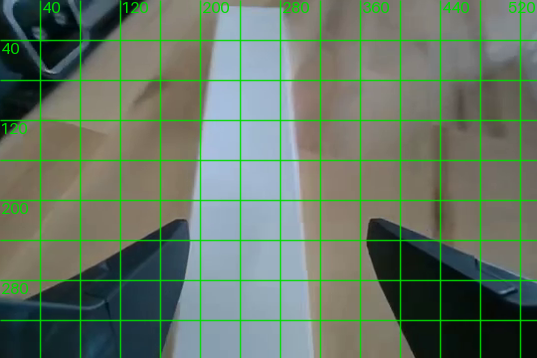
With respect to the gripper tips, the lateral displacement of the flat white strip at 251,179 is 1.1 centimetres left.
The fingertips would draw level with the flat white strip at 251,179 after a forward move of 5.3 centimetres.
